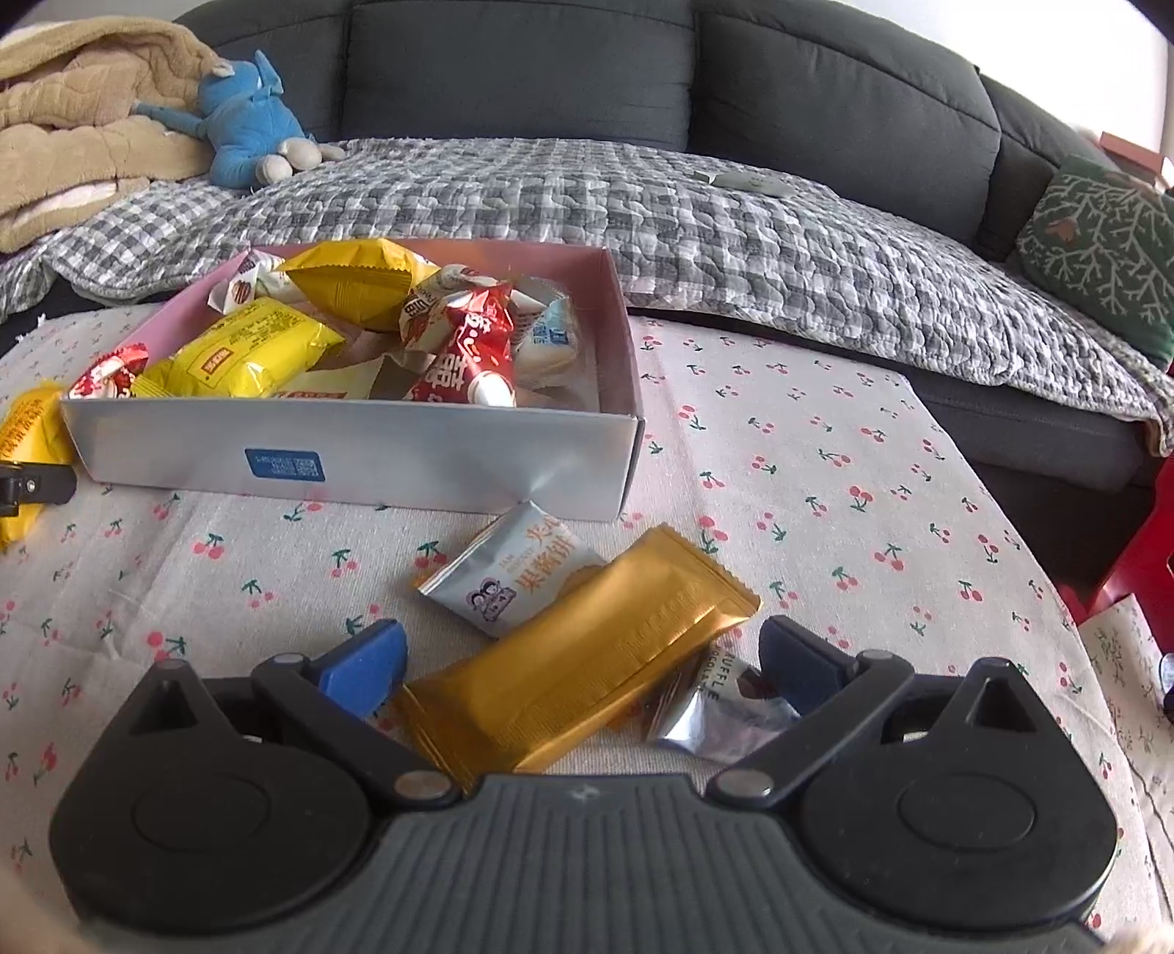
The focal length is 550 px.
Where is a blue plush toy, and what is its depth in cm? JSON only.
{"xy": [254, 133], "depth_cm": 50.6}
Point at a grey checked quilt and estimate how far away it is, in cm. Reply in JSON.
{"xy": [821, 266], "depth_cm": 34.8}
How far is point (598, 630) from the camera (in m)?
0.142
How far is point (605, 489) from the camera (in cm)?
19.2
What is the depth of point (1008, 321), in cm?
37.1
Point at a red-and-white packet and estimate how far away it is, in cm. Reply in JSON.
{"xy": [475, 365], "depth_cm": 18.2}
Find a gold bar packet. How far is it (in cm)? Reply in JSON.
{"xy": [515, 707], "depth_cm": 12.9}
